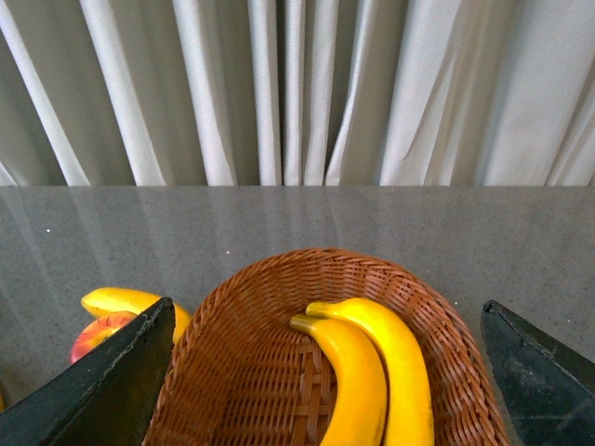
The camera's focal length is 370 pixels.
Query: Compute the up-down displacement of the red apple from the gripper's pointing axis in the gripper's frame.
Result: Down 183mm.
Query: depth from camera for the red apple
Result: 345mm.
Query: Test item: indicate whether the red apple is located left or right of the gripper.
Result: Left.
